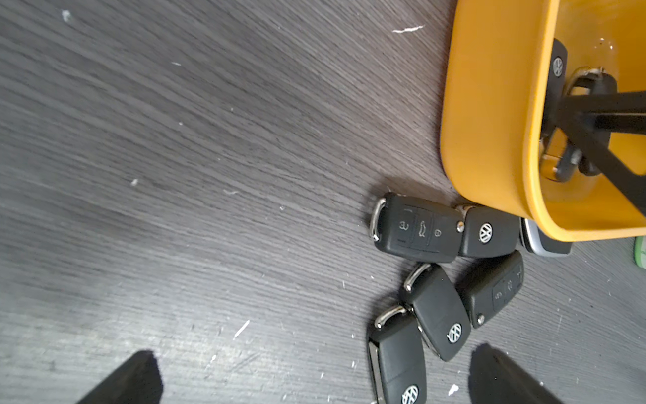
how much farther the spot at 260,151 is than the spot at 45,270 (millimeters) = 36
camera-to-table at 84,101 distance (millimeters) = 116
the spot at 555,6 observed depth (millimeters) = 146
the spot at 351,2 or the spot at 474,284 nearer camera = spot at 351,2
viewer distance to the spot at 103,147 (millimeters) = 122
range to the spot at 184,27 (millimeters) = 129
range the spot at 184,27 to the table at 84,101 (millimeters) = 46
